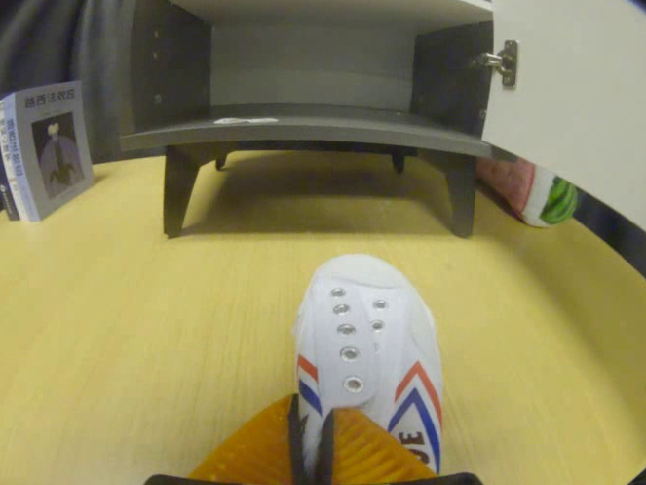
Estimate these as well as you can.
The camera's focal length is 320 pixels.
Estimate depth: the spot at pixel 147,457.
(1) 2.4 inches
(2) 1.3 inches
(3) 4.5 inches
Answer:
3
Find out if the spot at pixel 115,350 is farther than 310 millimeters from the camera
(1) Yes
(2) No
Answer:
2
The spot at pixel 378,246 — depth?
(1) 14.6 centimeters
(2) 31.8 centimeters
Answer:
2
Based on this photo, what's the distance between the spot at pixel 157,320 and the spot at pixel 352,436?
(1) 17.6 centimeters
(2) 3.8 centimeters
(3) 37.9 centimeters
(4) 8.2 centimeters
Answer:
1
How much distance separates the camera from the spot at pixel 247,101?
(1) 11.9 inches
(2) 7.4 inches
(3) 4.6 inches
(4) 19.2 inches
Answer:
4
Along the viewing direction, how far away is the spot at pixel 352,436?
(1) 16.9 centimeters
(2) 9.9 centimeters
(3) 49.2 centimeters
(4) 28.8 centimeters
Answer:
2
